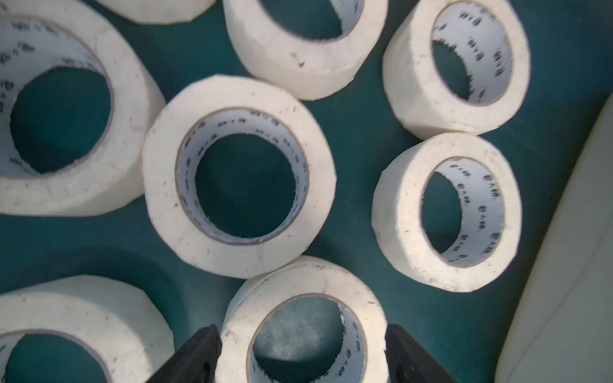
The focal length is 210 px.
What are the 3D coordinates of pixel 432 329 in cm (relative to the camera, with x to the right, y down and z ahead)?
(11.4, 10.8, 18.9)

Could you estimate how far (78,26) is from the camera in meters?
0.114

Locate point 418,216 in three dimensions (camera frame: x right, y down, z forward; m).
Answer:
(0.081, 0.012, 0.151)

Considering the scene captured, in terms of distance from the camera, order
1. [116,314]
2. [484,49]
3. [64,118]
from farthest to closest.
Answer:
[484,49] → [64,118] → [116,314]

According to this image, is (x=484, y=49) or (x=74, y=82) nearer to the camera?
(x=74, y=82)

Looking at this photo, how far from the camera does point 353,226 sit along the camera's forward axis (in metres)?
0.177

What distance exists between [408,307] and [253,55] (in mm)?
220

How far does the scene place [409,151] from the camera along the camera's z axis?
0.163 metres

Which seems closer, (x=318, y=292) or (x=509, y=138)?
(x=318, y=292)

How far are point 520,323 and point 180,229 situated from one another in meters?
0.288

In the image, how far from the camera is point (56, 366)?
0.444ft

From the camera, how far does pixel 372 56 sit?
18.5 cm

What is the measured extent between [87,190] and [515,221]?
28.8 centimetres

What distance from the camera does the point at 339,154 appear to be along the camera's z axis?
6.97 inches

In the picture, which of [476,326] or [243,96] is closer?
[243,96]

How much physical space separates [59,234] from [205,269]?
104mm

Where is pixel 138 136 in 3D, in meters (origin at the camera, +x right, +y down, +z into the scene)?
(-0.091, -0.032, 0.118)

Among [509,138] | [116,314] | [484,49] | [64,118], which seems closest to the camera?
[116,314]

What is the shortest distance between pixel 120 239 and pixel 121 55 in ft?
0.348

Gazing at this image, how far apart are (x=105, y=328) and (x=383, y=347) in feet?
0.543

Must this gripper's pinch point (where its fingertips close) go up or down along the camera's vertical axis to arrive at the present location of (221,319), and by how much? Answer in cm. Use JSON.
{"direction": "down", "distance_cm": 3.1}

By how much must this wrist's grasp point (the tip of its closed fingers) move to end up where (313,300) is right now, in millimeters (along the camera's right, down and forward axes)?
(7, 24, 73)

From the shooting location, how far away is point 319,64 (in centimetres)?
14.0

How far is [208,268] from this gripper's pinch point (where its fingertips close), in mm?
63

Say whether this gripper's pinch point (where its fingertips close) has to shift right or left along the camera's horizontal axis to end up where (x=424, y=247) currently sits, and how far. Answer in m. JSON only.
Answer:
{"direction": "right", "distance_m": 0.085}

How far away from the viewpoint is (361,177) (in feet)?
0.591

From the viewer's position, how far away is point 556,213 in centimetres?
21.6
